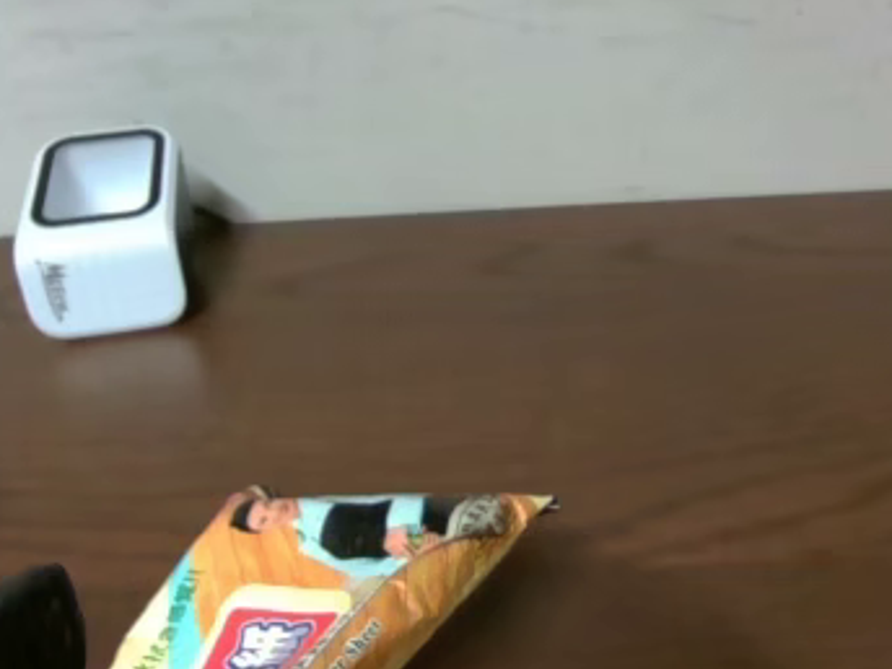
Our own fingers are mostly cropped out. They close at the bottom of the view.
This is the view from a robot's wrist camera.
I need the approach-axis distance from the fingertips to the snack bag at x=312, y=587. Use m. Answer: around 0.13 metres
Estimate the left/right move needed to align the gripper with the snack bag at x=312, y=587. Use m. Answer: 0.05 metres left
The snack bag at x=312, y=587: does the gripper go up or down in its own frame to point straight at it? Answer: down
